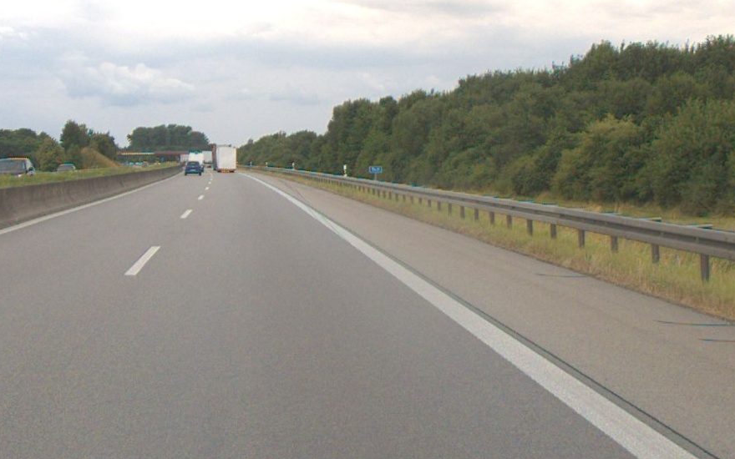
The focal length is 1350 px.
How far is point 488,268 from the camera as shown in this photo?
64.7 feet

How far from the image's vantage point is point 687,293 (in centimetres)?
1556

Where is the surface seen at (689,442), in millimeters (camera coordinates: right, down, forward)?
(1776, 1125, 7722)

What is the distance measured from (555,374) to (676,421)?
1851 millimetres

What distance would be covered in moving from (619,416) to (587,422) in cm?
33

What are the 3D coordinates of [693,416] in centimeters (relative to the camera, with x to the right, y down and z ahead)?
(198, 108, 849)

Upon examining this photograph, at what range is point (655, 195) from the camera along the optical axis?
3191 inches

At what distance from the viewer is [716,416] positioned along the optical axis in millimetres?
8498

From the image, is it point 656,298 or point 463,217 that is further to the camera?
point 463,217

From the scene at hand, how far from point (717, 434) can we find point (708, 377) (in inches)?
79.9

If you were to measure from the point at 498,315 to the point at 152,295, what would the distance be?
422cm

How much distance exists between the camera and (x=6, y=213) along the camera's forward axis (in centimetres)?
3164

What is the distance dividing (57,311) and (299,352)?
3.75 m

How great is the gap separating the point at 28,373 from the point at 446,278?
9.04 meters

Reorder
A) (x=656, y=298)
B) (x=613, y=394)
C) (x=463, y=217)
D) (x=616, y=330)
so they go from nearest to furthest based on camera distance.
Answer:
(x=613, y=394) < (x=616, y=330) < (x=656, y=298) < (x=463, y=217)

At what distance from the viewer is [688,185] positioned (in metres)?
74.9

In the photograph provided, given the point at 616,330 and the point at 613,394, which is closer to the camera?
the point at 613,394

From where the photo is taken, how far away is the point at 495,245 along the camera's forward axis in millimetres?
25400

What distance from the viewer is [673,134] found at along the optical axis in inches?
3100

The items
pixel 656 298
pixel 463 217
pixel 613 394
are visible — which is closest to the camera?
pixel 613 394

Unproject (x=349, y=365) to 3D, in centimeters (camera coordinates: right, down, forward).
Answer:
(-14, 98, 1029)

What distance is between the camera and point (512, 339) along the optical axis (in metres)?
12.0
